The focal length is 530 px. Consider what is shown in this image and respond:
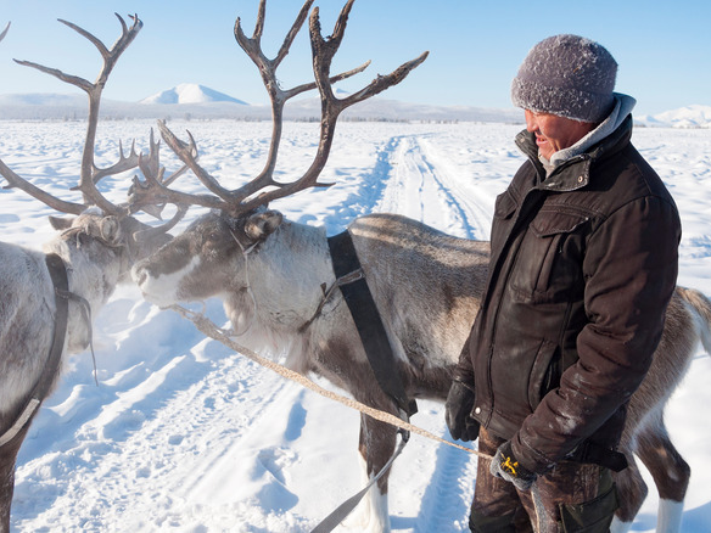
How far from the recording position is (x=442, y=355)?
281cm

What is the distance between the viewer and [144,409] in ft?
13.4

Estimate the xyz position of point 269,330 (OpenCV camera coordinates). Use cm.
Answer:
(-51, 38, 317)

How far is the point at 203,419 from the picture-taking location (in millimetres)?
3982

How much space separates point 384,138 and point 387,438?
33799mm

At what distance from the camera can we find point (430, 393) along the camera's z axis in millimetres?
2947

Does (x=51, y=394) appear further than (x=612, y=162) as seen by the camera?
Yes

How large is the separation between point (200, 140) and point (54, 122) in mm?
37524

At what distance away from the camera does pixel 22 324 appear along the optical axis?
2910mm

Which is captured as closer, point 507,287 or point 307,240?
point 507,287

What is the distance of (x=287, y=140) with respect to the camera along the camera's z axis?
29.5 meters

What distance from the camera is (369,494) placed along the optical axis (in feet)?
10.0

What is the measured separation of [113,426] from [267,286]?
5.75ft

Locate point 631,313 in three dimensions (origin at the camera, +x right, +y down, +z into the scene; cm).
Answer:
(73, 12, 138)

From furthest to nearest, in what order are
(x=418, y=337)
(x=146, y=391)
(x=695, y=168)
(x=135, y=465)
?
1. (x=695, y=168)
2. (x=146, y=391)
3. (x=135, y=465)
4. (x=418, y=337)

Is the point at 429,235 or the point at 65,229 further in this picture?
the point at 65,229

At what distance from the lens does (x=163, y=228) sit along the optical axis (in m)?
3.91

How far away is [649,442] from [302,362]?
192 cm

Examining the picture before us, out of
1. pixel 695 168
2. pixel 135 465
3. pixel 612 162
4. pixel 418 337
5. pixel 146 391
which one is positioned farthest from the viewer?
pixel 695 168

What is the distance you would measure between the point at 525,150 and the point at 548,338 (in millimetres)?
659

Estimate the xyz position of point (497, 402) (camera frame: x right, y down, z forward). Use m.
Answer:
(0.51, 0.48, 1.87)

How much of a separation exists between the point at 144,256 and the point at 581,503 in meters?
3.16

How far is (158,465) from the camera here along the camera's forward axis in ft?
11.3
